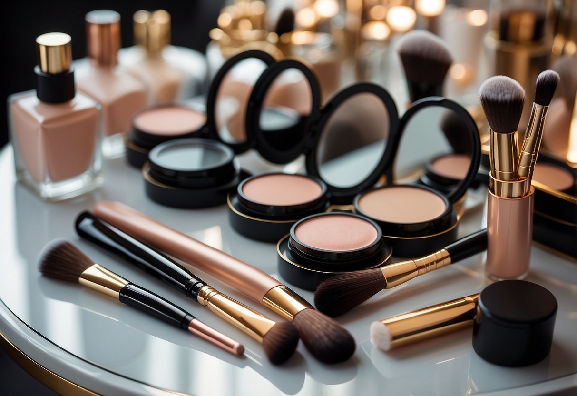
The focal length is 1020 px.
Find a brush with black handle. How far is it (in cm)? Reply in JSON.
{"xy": [191, 286], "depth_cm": 52.1}
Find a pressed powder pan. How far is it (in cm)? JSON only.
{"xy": [329, 248], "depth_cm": 53.4}
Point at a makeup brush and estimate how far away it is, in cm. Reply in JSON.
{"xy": [238, 277], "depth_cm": 53.0}
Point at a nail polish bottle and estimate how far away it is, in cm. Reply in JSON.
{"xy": [55, 127], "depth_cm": 60.6}
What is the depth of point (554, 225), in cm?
56.3
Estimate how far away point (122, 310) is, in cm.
52.2
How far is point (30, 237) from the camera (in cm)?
58.6
